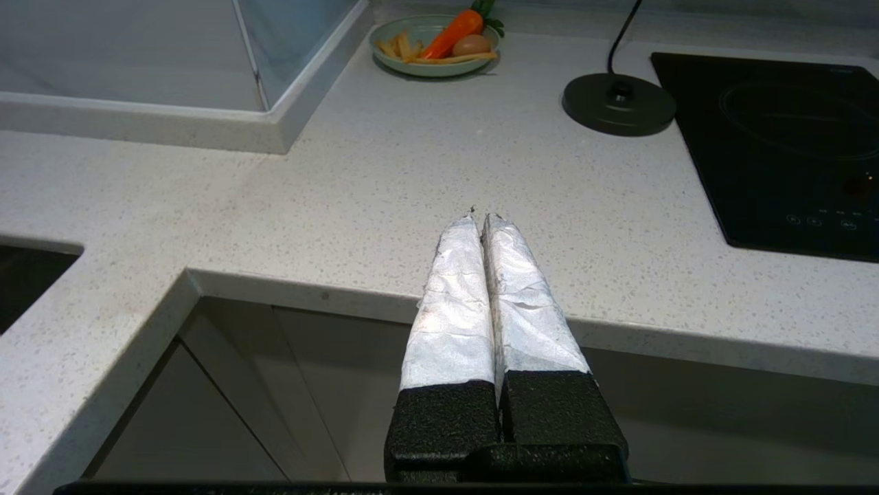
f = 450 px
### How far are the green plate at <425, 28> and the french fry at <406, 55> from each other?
around 10.3 cm

